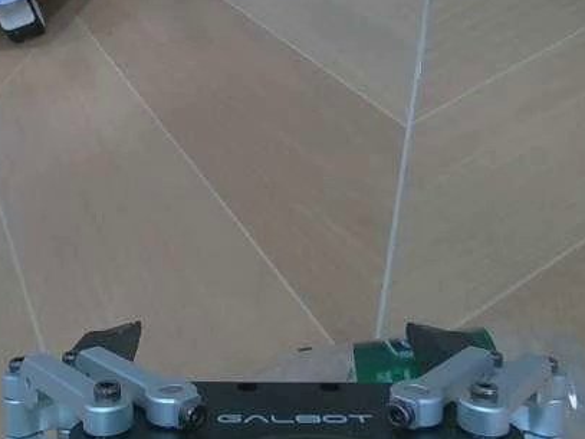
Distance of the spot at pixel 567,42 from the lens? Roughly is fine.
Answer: Depth: 18 inches.
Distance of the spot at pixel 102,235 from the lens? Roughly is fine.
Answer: Depth: 15 inches.
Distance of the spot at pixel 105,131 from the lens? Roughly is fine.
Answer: Depth: 18 inches.
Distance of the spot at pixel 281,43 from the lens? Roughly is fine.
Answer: Depth: 20 inches.
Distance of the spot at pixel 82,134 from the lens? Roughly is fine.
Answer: Depth: 18 inches.
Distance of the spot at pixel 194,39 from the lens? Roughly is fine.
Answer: Depth: 21 inches.
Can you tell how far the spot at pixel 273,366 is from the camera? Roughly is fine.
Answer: 12 inches or so.
